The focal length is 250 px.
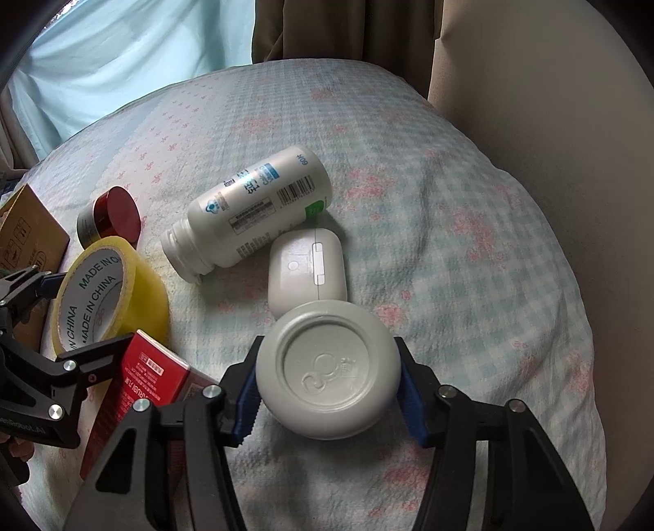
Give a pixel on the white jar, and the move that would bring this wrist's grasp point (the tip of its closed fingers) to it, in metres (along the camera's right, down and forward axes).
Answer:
(329, 373), offset (0.000, -0.004, -0.047)

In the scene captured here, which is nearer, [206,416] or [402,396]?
[206,416]

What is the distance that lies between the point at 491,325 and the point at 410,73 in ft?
2.271

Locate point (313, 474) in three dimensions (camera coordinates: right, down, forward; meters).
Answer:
(-0.007, 0.093, 0.093)

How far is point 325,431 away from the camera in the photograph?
2.87 inches

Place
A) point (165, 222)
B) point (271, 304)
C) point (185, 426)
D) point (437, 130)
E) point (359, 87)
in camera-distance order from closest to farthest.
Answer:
point (185, 426)
point (271, 304)
point (165, 222)
point (437, 130)
point (359, 87)

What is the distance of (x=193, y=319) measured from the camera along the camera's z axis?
13.8 cm

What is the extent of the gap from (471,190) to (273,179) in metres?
0.172

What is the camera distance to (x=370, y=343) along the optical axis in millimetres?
84

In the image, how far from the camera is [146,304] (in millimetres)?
116

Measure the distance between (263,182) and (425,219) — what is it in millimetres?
113

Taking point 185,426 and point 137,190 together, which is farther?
point 137,190

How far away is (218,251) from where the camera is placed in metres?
0.130

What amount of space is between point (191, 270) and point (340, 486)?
0.141 meters

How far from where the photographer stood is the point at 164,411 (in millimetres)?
64

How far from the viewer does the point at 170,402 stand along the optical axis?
0.082 metres

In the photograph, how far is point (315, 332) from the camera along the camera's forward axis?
0.089m

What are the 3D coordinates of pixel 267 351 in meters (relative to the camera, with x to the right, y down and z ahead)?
(-0.021, 0.026, 0.086)
